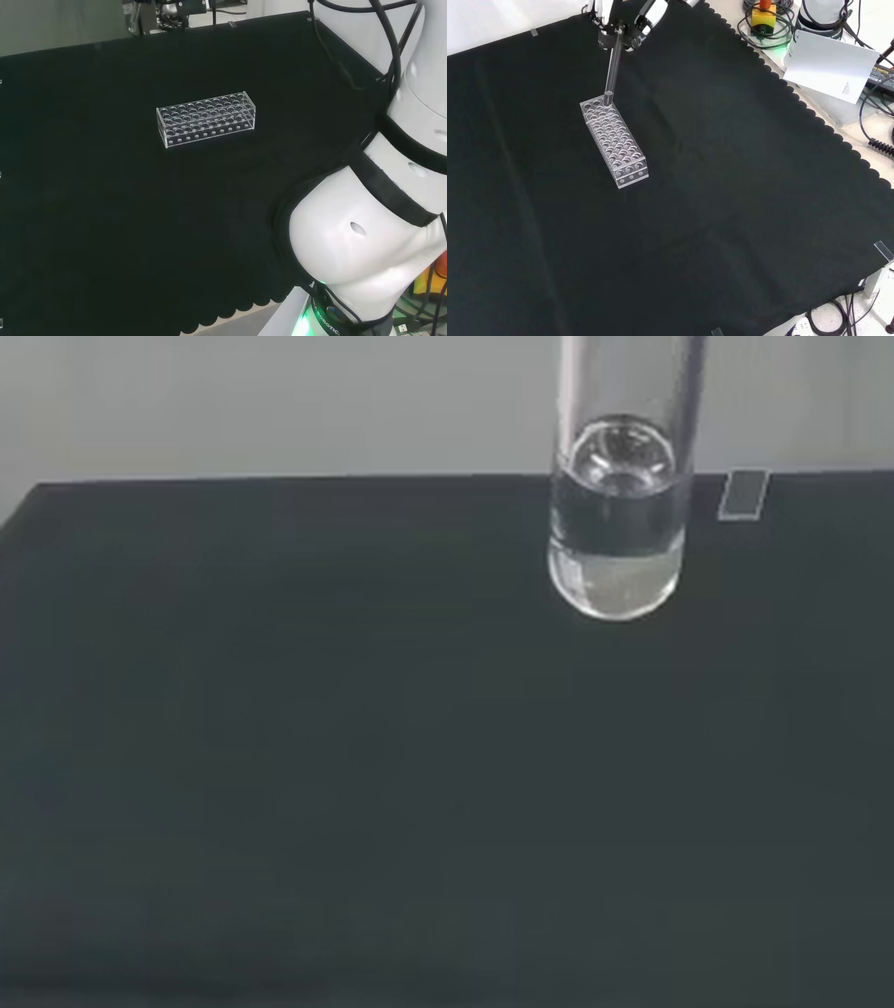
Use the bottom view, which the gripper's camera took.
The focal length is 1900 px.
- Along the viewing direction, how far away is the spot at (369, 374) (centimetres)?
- Somewhere near 195.6 cm.
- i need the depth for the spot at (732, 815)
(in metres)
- Roughly 0.663 m from the viewpoint.
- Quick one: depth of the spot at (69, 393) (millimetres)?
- It's 2042 mm away.
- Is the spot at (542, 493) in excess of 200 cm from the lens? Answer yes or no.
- no
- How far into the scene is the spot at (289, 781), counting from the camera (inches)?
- Estimated at 28.1 in.
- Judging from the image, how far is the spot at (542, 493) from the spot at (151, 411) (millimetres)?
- They're about 1237 mm apart.
